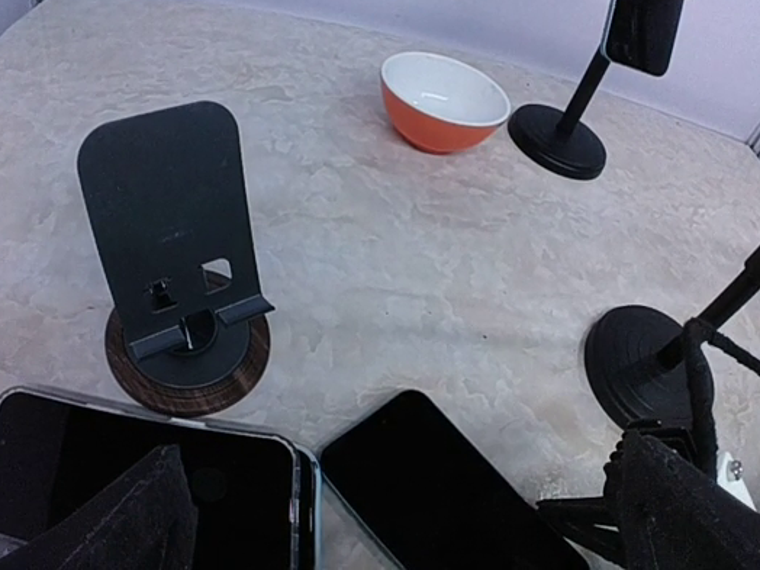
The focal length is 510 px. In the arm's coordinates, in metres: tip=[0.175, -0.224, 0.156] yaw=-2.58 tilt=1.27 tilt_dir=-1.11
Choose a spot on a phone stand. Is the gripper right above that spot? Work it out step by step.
Phone stand: pixel (163, 186)
Going straight down, the gripper lands at: (311, 561)
Error right in the picture ≈ -0.084 m
Error up in the picture ≈ 0.113 m
Picture right, in the arm's axes = (cos(yaw), sin(yaw)) = (cos(-2.58), sin(-2.58)) = (-0.846, -0.533)
Picture up, in the arm's axes = (-sin(yaw), cos(yaw)) = (0.533, -0.846)
Move = error right × picture right + error up × picture up = -0.084 × (-0.846, -0.533) + 0.113 × (0.533, -0.846) = (0.131, -0.051) m
Target = tip + move = (0.175, -0.224) + (0.131, -0.051) = (0.306, -0.275) m
Distance to move = √(0.131² + (-0.051)²) = 0.141 m
Lined up (within 0.02 m)? 0.141 ≥ 0.02, so no
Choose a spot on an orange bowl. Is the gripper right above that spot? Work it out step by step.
Orange bowl: pixel (453, 102)
Going straight down, the gripper lands at: (311, 561)
Error right in the picture ≈ 0.094 m
Error up in the picture ≈ 0.386 m
Picture right, in the arm's axes = (cos(yaw), sin(yaw)) = (cos(-2.58), sin(-2.58)) = (-0.846, -0.533)
Picture up, in the arm's axes = (-sin(yaw), cos(yaw)) = (0.533, -0.846)
Move = error right × picture right + error up × picture up = 0.094 × (-0.846, -0.533) + 0.386 × (0.533, -0.846) = (0.126, -0.377) m
Target = tip + move = (0.175, -0.224) + (0.126, -0.377) = (0.301, -0.601) m
Distance to move = √(0.126² + (-0.377)²) = 0.397 m
Lined up (within 0.02 m)? 0.397 ≥ 0.02, so no
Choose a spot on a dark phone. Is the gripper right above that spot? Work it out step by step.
Dark phone: pixel (644, 19)
Going straight down, the gripper lands at: (311, 561)
Error right in the picture ≈ 0.211 m
Error up in the picture ≈ 0.352 m
Picture right, in the arm's axes = (cos(yaw), sin(yaw)) = (cos(-2.58), sin(-2.58)) = (-0.846, -0.533)
Picture up, in the arm's axes = (-sin(yaw), cos(yaw)) = (0.533, -0.846)
Move = error right × picture right + error up × picture up = 0.211 × (-0.846, -0.533) + 0.352 × (0.533, -0.846) = (0.009, -0.410) m
Target = tip + move = (0.175, -0.224) + (0.009, -0.410) = (0.184, -0.634) m
Distance to move = √(0.009² + (-0.410)²) = 0.410 m
Lined up (within 0.02 m)? 0.410 ≥ 0.02, so no
